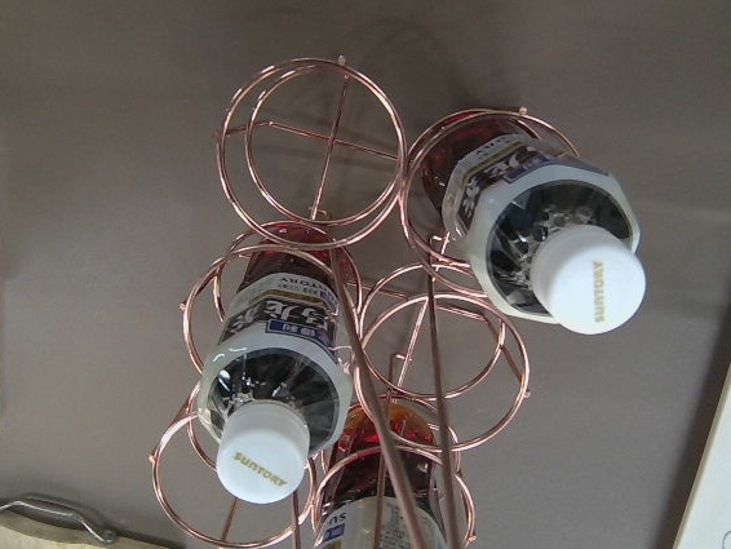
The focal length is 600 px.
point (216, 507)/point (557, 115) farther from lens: point (216, 507)
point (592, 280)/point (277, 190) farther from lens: point (277, 190)
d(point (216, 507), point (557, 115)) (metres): 0.385
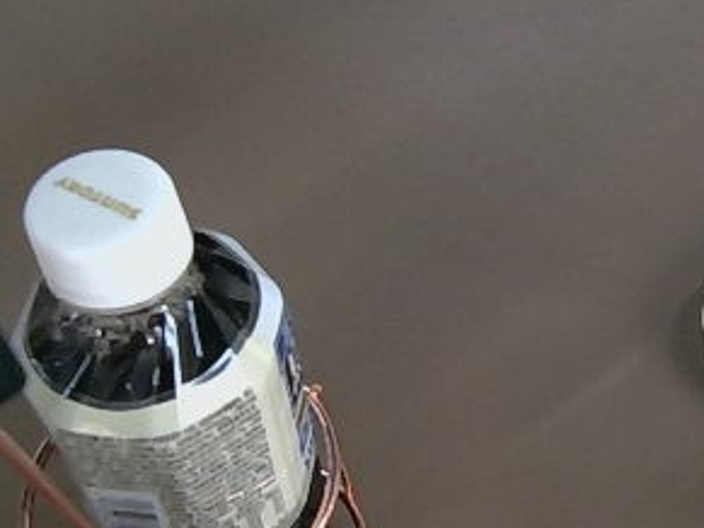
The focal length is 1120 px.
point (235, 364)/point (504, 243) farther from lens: point (504, 243)
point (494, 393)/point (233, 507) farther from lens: point (494, 393)
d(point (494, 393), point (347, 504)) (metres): 0.077
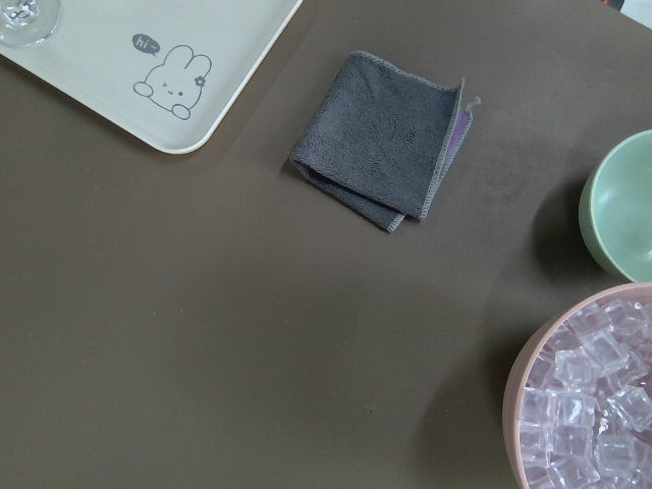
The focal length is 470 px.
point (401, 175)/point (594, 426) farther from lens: point (401, 175)
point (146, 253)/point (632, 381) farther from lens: point (146, 253)
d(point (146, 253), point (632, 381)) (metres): 0.393
